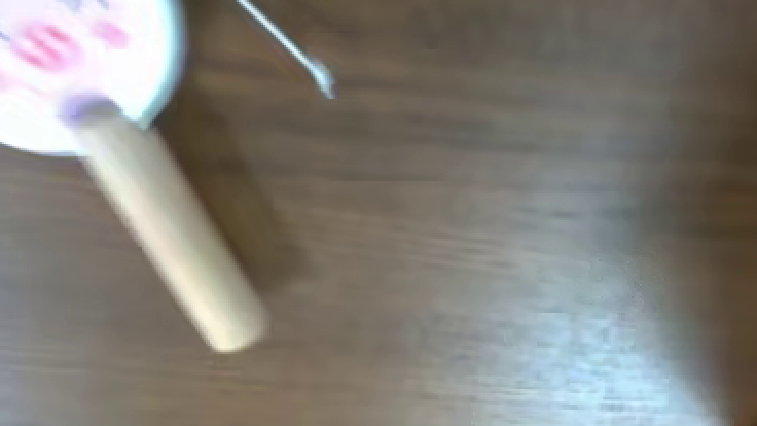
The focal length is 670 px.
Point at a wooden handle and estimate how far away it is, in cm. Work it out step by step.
Position in the image: (128, 161)
Endpoints: (91, 105), (251, 342)
Size in pixels = √((251 − 91)² + (342 − 105)²) = 286 px
Real size ≈ 6.0 cm
Depth = focal length × real size ÷ size in pixels = 670 × 6.0 ÷ 286 = 14.1 cm
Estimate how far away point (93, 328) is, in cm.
16.5
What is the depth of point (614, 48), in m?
0.144
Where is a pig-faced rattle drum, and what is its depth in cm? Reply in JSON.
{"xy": [23, 9], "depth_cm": 11.5}
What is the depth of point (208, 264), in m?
0.147
